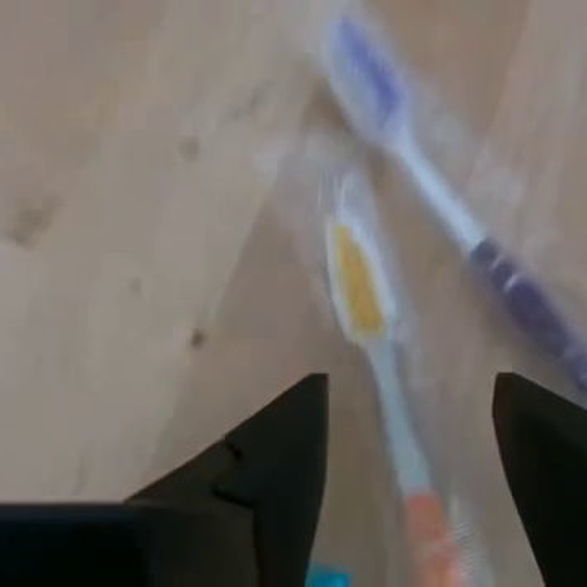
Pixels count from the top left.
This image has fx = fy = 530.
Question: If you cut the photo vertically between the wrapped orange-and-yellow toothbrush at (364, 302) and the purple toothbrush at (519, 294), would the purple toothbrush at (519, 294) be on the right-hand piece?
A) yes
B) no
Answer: A)

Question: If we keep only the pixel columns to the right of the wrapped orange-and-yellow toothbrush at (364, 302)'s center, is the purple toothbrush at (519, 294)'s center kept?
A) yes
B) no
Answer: A)

